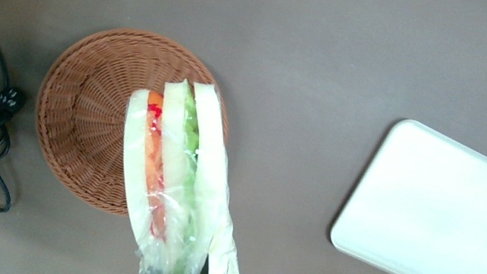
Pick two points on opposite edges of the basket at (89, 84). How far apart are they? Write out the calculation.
Real size ≈ 27.6 cm
Edge pixels: (60, 178), (165, 38)
Size in pixels = √((165 − 60)² + (178 − 38)²) = 175 px
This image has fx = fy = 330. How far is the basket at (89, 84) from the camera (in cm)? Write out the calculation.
Distance from the camera = focal length × real size ÷ size in pixels = 330 × 27.6 ÷ 175 = 52.0 cm
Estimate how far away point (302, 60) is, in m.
0.540
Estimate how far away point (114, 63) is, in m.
0.527
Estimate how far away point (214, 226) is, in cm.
13.5
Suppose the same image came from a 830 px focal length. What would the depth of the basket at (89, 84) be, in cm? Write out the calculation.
Distance from the camera = focal length × real size ÷ size in pixels = 830 × 27.6 ÷ 175 = 130.9 cm
